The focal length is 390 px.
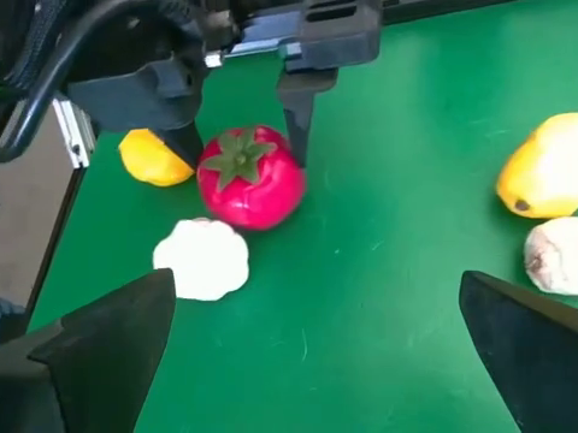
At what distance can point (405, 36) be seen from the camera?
32.4 centimetres

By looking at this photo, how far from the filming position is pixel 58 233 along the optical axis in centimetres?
34.3

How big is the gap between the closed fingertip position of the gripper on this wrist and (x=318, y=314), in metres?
0.142

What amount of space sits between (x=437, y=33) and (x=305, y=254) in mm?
211

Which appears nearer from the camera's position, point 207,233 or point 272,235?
point 207,233

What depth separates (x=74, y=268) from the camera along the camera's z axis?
0.317 m

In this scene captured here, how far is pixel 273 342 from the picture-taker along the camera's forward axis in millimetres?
244

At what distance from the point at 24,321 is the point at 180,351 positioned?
0.148 m

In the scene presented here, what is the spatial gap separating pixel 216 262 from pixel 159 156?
10.1cm

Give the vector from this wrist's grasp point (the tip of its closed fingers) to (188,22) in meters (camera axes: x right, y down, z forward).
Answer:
(-0.047, -0.092, 0.037)

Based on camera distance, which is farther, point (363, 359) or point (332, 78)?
point (363, 359)

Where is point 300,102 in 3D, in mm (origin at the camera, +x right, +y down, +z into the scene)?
(6, -57, 196)

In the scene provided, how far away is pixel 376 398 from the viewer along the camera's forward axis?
214 millimetres

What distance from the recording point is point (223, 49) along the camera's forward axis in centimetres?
18.5

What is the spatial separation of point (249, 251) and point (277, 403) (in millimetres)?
100

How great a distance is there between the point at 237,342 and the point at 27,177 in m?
1.918

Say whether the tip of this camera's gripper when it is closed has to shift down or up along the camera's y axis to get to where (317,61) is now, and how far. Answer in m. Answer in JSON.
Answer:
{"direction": "up", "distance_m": 0.087}

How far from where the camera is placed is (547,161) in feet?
0.666

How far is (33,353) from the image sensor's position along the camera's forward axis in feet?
0.194

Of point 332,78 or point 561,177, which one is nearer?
point 332,78

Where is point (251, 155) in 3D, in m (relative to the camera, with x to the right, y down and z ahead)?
(-0.023, -0.037, 0.237)

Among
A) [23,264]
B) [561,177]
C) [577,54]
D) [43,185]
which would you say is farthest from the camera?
[43,185]

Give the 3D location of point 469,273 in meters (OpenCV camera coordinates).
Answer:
(0.049, 0.016, 0.108)

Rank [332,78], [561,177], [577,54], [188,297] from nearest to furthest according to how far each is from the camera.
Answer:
[332,78], [561,177], [188,297], [577,54]

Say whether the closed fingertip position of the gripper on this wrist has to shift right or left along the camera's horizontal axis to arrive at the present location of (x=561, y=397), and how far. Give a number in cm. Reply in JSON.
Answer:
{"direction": "right", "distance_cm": 4.3}

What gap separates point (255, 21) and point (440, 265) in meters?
0.170

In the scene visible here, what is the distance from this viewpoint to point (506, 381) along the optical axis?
0.088 metres
